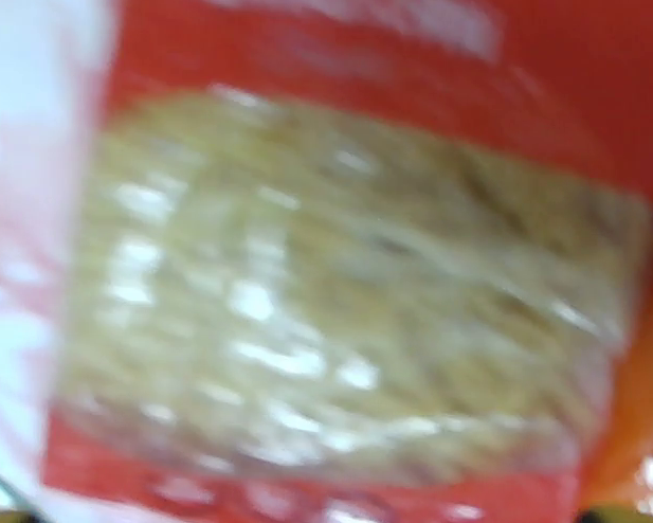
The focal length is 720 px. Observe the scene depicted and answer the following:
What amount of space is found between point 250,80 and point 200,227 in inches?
1.65

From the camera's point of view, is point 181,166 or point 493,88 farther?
point 181,166

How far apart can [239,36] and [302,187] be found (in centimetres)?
4.1

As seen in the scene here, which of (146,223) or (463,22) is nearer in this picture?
(463,22)

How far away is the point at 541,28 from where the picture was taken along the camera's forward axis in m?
0.154

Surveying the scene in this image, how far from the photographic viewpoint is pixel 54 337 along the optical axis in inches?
9.66

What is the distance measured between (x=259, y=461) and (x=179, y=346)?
0.040m

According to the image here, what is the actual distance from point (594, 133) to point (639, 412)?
70 millimetres

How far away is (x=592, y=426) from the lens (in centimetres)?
16.6

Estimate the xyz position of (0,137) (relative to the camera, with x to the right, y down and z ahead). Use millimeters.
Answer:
(-122, -45, 242)

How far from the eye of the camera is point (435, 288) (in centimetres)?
16.9

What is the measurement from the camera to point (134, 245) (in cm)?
19.2

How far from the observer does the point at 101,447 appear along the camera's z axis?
0.709 feet

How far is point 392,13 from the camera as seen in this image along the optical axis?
6.26 inches

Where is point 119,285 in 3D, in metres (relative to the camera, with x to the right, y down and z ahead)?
(-0.059, 0.007, 0.197)

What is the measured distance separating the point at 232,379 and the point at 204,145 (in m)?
0.064

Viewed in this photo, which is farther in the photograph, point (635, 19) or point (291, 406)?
point (291, 406)

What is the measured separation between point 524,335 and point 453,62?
67mm

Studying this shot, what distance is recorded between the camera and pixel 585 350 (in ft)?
0.535

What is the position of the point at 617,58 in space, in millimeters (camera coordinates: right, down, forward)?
(70, -47, 153)

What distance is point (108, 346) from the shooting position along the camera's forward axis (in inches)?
8.12
